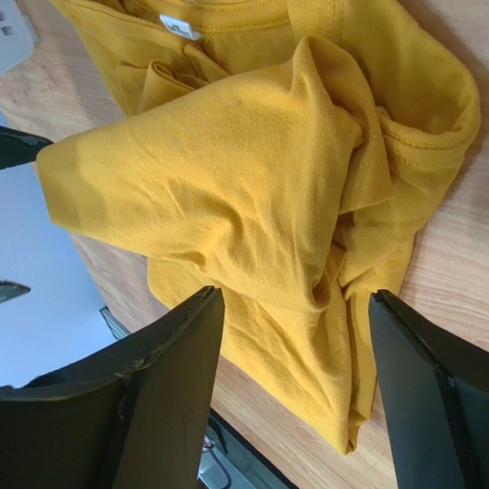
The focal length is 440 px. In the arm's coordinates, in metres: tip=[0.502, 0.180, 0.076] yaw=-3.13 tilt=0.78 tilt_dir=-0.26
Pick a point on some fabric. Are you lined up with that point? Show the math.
Fabric: pixel (265, 178)
Going straight down, the gripper lands at: (320, 273)
Gap right in the image ≈ -0.030 m
Gap up in the image ≈ 0.025 m
Image right, in the arm's axes = (cos(yaw), sin(yaw)) = (cos(-3.13), sin(-3.13)) = (-1.000, -0.012)
Image up, in the arm's axes = (-sin(yaw), cos(yaw)) = (0.012, -1.000)
Move = gap right × image right + gap up × image up = -0.030 × (-1.000, -0.012) + 0.025 × (0.012, -1.000) = (0.030, -0.025) m
Goal = tip + move = (0.502, 0.180) + (0.030, -0.025) = (0.532, 0.155) m
Distance to move = √(0.030² + (-0.025)²) = 0.039 m
Lined up (within 0.02 m)? 0.039 ≥ 0.02, so no
